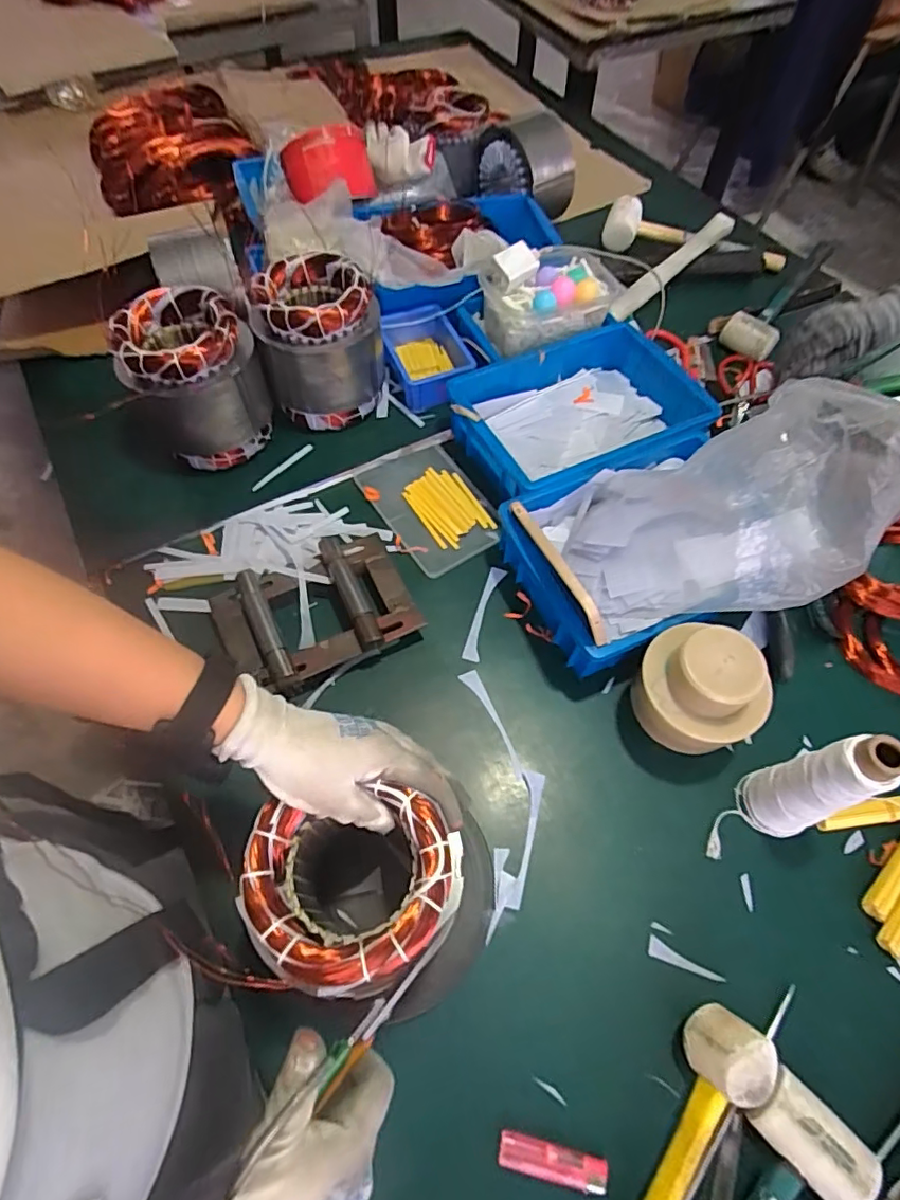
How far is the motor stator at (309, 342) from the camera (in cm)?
75.1
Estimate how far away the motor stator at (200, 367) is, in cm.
71.0
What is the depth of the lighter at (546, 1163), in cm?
43.6
